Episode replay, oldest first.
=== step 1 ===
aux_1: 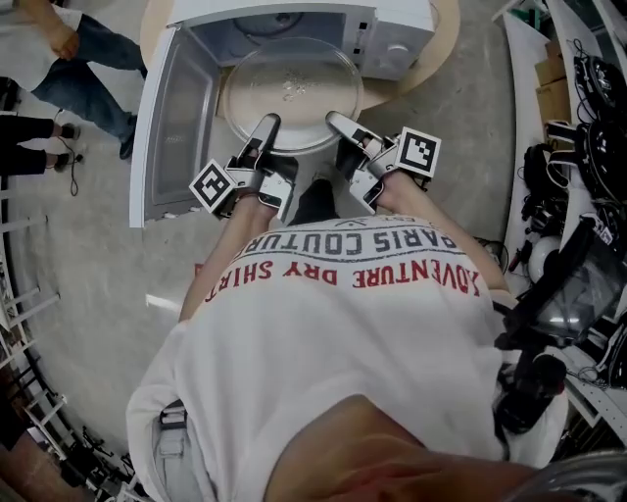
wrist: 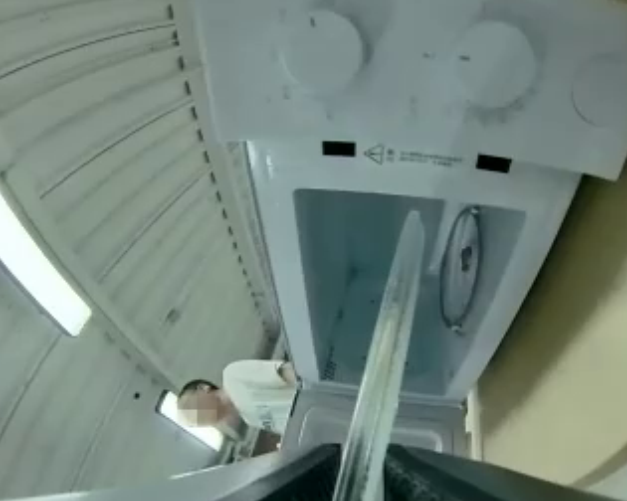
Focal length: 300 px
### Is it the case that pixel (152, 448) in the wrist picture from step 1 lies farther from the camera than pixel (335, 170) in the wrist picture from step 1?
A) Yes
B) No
A

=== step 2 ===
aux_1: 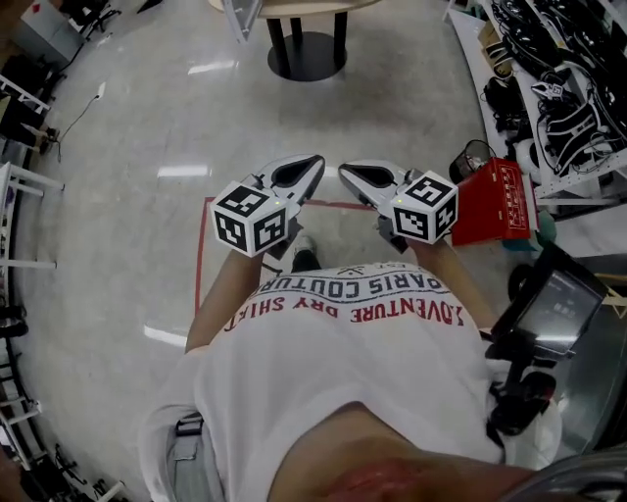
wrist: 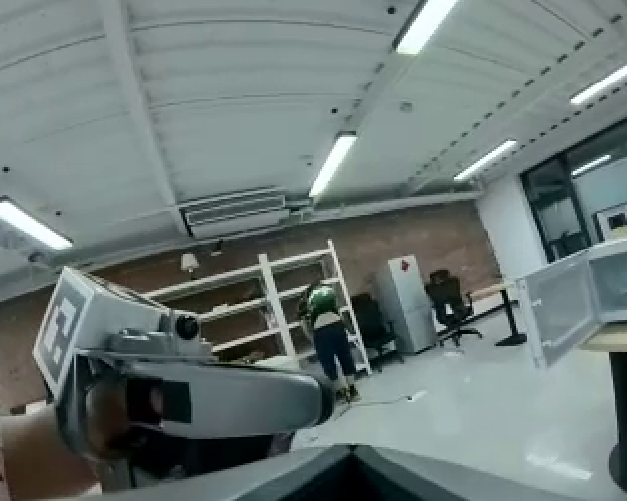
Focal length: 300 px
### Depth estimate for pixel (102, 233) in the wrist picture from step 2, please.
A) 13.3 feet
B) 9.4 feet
A

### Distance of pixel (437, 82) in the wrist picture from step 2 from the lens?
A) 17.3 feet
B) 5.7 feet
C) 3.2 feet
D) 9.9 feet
D

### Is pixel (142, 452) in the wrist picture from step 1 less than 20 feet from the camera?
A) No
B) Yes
B

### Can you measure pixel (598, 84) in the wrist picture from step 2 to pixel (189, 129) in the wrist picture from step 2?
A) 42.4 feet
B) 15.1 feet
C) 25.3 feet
B

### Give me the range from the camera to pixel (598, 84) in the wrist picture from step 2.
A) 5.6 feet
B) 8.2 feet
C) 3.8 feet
B

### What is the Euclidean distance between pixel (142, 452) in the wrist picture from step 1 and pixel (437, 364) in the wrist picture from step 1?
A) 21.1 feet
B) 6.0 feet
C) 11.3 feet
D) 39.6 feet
C

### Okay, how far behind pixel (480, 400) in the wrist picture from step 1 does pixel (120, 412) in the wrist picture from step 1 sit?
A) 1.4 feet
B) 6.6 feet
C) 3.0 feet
B

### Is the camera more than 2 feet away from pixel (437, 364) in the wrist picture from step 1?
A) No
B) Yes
A

